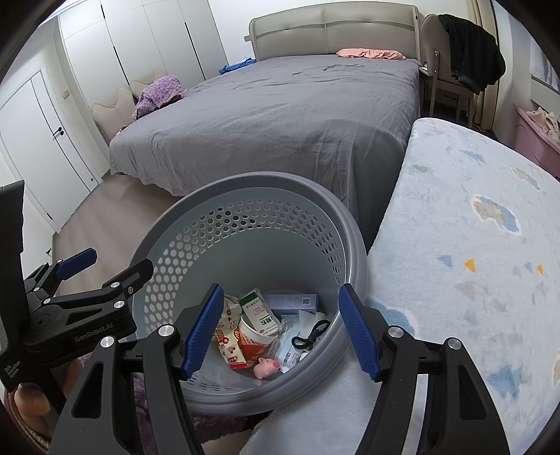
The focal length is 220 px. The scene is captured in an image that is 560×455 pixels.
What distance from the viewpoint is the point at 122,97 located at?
130.2cm

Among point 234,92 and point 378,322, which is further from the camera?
point 234,92

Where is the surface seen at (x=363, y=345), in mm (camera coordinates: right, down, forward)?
(34, 44, 76)

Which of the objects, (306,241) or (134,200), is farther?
(134,200)

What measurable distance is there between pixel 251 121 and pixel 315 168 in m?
0.175

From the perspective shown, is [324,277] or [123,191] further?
[123,191]

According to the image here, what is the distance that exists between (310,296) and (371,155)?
0.838 feet

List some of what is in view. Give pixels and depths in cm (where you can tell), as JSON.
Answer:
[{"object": "trash", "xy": [266, 329], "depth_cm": 34.1}, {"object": "cloud-print mat", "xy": [473, 252]}]

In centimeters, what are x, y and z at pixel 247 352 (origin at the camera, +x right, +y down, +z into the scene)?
(-5.6, 18.6, 31.6)

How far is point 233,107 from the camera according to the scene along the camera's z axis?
459mm

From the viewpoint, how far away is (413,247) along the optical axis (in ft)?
0.569

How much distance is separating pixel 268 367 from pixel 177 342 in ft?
0.983

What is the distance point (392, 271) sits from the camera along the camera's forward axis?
0.543 feet

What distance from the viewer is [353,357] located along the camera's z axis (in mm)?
131

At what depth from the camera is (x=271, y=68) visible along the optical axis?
3.806ft

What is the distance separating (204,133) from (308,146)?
0.285 metres

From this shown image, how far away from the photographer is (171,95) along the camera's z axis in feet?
3.393

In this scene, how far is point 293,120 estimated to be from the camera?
33.7 cm
